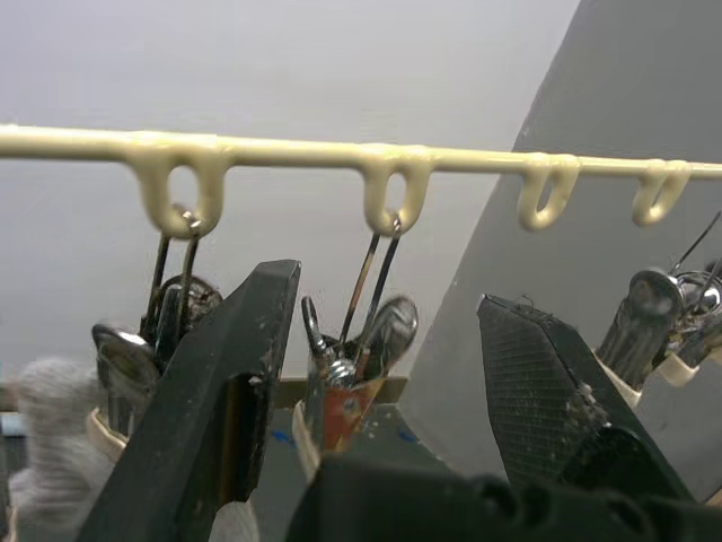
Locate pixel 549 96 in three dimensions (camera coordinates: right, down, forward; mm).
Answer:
(369, -342, 845)

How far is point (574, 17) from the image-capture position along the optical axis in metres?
0.797

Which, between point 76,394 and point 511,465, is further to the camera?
point 76,394

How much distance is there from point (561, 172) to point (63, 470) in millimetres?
170

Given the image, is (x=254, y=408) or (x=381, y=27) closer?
(x=254, y=408)

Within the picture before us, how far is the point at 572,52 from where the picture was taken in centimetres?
80.2

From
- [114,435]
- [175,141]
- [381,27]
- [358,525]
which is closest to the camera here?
[358,525]

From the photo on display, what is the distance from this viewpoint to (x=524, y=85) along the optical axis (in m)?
0.865

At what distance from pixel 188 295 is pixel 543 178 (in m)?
0.096

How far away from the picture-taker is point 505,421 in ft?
0.280

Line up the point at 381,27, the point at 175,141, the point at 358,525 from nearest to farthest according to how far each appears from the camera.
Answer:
the point at 358,525
the point at 175,141
the point at 381,27

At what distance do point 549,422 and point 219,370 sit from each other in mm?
54

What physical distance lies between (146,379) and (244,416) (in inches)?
2.94

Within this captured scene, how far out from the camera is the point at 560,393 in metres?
0.073

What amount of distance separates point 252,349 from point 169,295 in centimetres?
6.0

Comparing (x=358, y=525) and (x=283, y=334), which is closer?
(x=358, y=525)

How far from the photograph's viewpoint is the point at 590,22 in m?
0.776

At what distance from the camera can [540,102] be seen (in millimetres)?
863

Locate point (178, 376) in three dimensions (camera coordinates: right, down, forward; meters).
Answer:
(-0.027, 0.015, 0.066)

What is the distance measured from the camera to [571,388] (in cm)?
7.1

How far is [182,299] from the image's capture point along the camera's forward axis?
0.367 ft

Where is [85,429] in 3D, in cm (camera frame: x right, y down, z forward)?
(-8.9, 5.1, 14.2)
